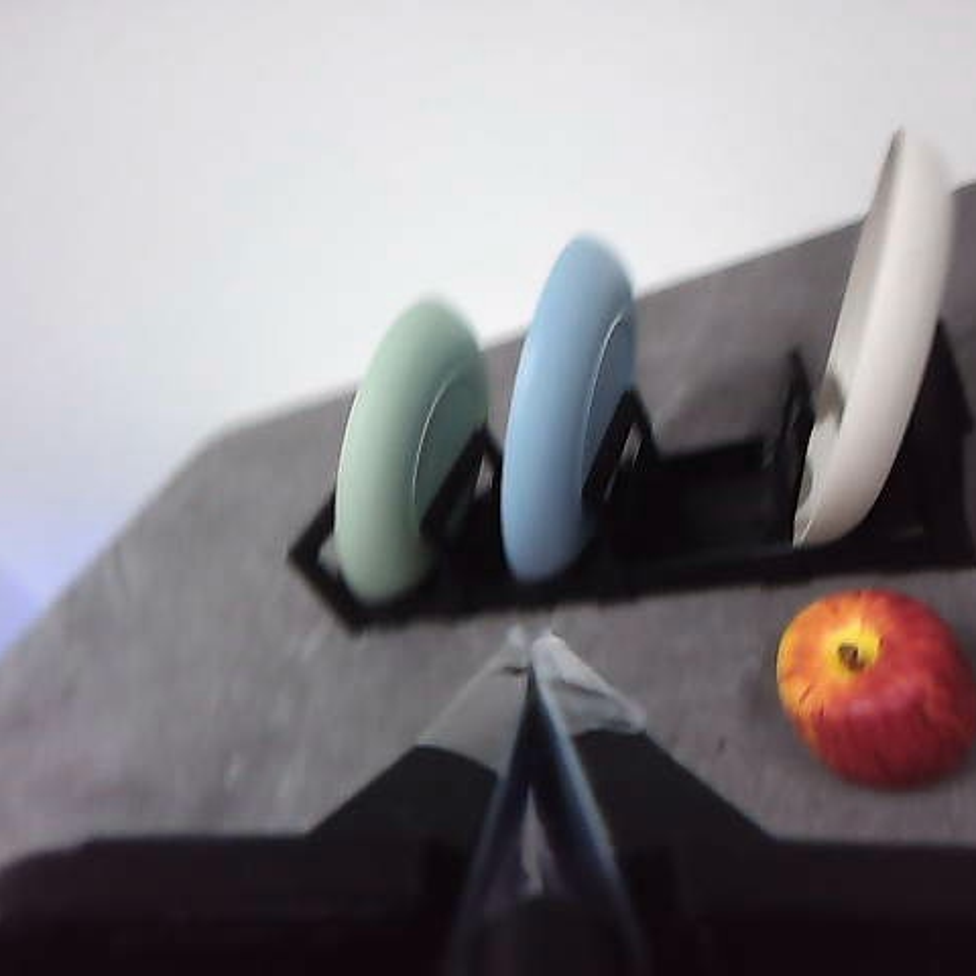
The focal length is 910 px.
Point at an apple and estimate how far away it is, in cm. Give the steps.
Position in the image: (875, 676)
Endpoints: (797, 729), (959, 648)
Span in pixels = sqrt((959 - 797)**2 + (729 - 648)**2) = 181 px
True span ~ 6.4 cm
Depth = focal length * true span / span in pixels = 910 * 6.4 / 181 = 32.2 cm
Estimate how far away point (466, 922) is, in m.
0.078
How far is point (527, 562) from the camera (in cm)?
48.1
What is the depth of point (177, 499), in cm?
103.0
